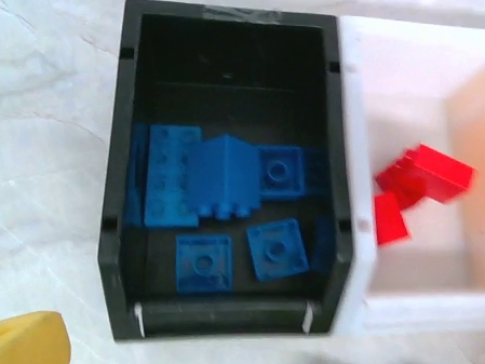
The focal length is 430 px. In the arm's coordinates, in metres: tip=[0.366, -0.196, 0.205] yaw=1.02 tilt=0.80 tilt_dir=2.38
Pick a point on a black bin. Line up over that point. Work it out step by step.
Black bin: at (226, 314)
Where the gripper would land: (222, 324)
Gap right in the image ≈ 0.002 m
Gap up in the image ≈ 0.005 m
Image right, in the arm's axes = (cos(yaw), sin(yaw)) = (cos(1.02), sin(1.02)) = (0.523, 0.852)
Image up, in the arm's axes = (-sin(yaw), cos(yaw)) = (-0.852, 0.523)
Move = gap right × image right + gap up × image up = 0.002 × (0.523, 0.852) + 0.005 × (-0.852, 0.523) = (-0.003, 0.004) m
Target = tip + move = (0.366, -0.196) + (-0.003, 0.004) = (0.363, -0.192) m
Length of the move = √((-0.003)² + 0.004²) = 0.005 m
Lined up already (within 0.02 m)? 0.005 < 0.02, so yes
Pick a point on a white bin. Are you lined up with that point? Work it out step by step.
White bin: at (444, 298)
Where the gripper would land: (222, 324)
Gap right in the image ≈ 0.126 m
Gap up in the image ≈ 0.012 m
Image right, in the arm's axes = (cos(yaw), sin(yaw)) = (cos(1.02), sin(1.02)) = (0.523, 0.852)
Image up, in the arm's axes = (-sin(yaw), cos(yaw)) = (-0.852, 0.523)
Move = gap right × image right + gap up × image up = 0.126 × (0.523, 0.852) + 0.012 × (-0.852, 0.523) = (0.056, 0.114) m
Target = tip + move = (0.366, -0.196) + (0.056, 0.114) = (0.422, -0.082) m
Length of the move = √(0.056² + 0.114²) = 0.127 m
Lined up (within 0.02 m)? 0.127 ≥ 0.02, so no
